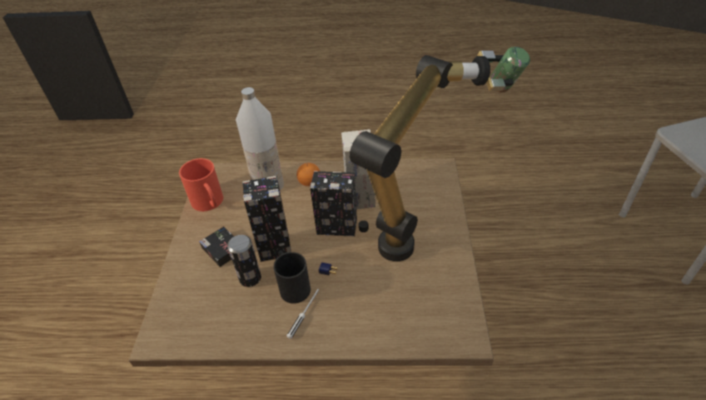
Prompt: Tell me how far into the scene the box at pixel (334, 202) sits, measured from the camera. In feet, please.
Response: 3.9 ft

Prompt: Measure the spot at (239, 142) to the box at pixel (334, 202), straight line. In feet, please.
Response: 5.5 ft

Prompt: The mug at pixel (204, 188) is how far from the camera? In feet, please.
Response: 4.3 ft

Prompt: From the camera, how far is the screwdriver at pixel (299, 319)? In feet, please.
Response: 3.6 ft

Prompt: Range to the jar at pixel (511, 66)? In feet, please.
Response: 4.3 ft

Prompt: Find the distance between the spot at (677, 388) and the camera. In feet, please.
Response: 5.5 ft

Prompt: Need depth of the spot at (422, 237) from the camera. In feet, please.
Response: 4.2 ft

